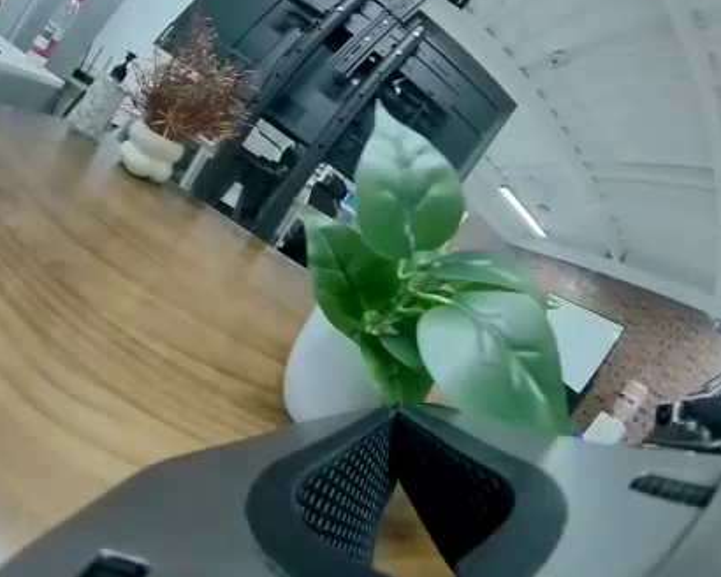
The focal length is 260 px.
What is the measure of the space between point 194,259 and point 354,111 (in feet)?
1.971

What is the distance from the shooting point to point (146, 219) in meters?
0.298

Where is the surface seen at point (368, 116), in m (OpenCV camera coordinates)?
(0.015, -0.554, 0.766)

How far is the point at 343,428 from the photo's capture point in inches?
3.52

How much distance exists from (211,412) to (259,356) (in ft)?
0.279

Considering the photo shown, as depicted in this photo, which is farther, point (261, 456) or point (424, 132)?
point (424, 132)

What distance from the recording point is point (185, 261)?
0.936 ft

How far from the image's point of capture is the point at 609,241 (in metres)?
2.902

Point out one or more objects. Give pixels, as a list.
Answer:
- white flower pot [326,368]

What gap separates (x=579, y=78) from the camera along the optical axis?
54.98 inches

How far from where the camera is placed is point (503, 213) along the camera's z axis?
13.144ft

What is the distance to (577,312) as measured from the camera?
270.8cm

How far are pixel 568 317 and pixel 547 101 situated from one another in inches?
100.53

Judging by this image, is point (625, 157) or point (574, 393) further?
point (574, 393)

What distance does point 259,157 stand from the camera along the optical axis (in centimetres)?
155.6

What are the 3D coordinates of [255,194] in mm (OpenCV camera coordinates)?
(-700, -615, 1663)

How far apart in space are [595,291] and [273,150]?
174.04 inches

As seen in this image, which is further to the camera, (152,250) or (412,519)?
(152,250)
